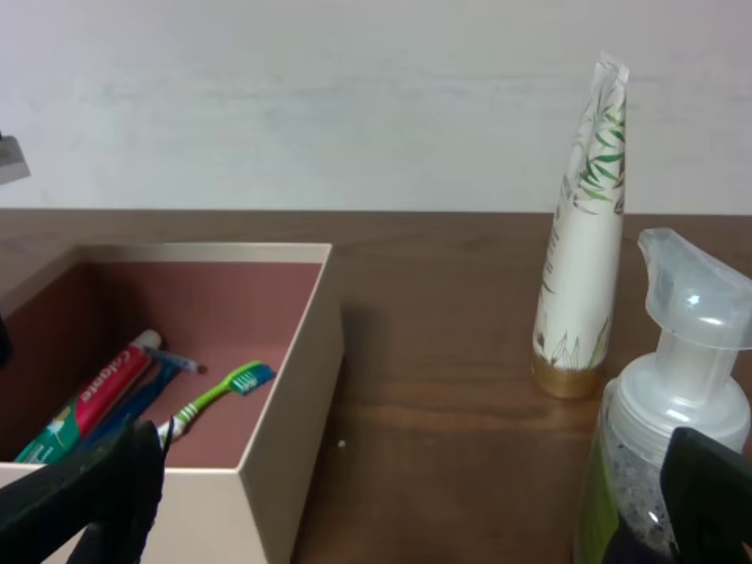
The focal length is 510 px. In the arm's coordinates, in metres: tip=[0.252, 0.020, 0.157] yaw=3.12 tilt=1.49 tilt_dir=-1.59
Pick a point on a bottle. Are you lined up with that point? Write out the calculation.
Bottle: pixel (674, 390)
Where the gripper would land if lowered vertically: below the image
Offset right in the image ≈ 0.081 m
Offset up in the image ≈ 0.058 m
Image right, in the arm's axes = (cos(yaw), sin(yaw)) = (cos(3.12), sin(3.12)) = (-1.000, 0.022)
Image up, in the arm's axes = (-sin(yaw), cos(yaw)) = (-0.022, -1.000)
Move = offset right · image right + offset up · image up = 0.081 · (-1.000, 0.022) + 0.058 · (-0.022, -1.000) = (-0.082, -0.056) m
Goal = tip + move = (0.252, 0.020) + (-0.082, -0.056) = (0.170, -0.036) m
Distance to move = √((-0.082)² + (-0.056)²) = 0.099 m
Lined up (within 0.02 m)? 0.099 ≥ 0.02, so no
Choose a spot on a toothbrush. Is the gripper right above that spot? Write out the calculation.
Toothbrush: pixel (253, 375)
Where the gripper would land if lowered vertically: below the image
Offset right in the image ≈ -0.124 m
Offset up in the image ≈ 0.214 m
Image right, in the arm's axes = (cos(yaw), sin(yaw)) = (cos(3.12), sin(3.12)) = (-1.000, 0.022)
Image up, in the arm's axes = (-sin(yaw), cos(yaw)) = (-0.022, -1.000)
Move = offset right · image right + offset up · image up = -0.124 · (-1.000, 0.022) + 0.214 · (-0.022, -1.000) = (0.119, -0.217) m
Goal = tip + move = (0.252, 0.020) + (0.119, -0.217) = (0.371, -0.197) m
Distance to move = √(0.119² + (-0.217)²) = 0.247 m
Lined up (within 0.02 m)? 0.247 ≥ 0.02, so no
